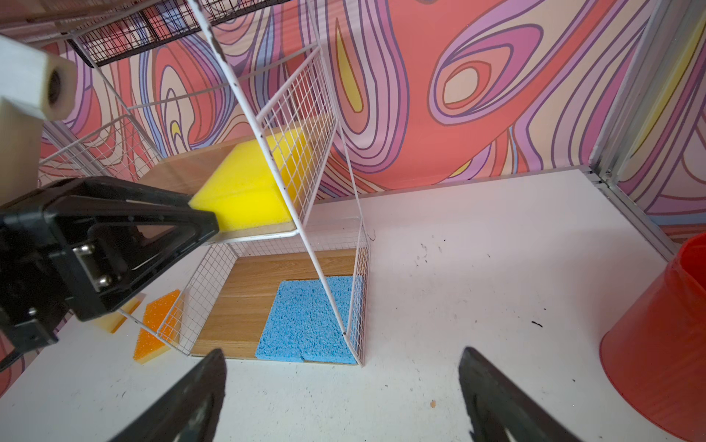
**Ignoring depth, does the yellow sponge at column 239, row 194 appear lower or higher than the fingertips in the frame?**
higher

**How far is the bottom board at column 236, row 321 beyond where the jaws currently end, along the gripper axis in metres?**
0.251

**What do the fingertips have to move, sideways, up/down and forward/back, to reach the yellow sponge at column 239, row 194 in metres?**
left by 0.066, up by 0.026 and forward by 0.098

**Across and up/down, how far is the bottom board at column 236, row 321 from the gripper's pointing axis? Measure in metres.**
left by 0.173 and down by 0.252

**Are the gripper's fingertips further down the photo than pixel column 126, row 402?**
no

